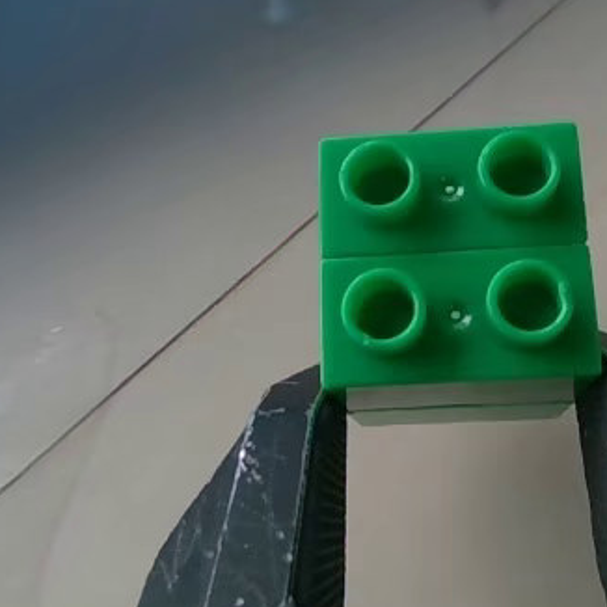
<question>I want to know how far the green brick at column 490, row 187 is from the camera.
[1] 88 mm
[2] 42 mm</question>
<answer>1</answer>
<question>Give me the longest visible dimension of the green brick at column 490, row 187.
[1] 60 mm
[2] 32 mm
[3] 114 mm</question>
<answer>2</answer>
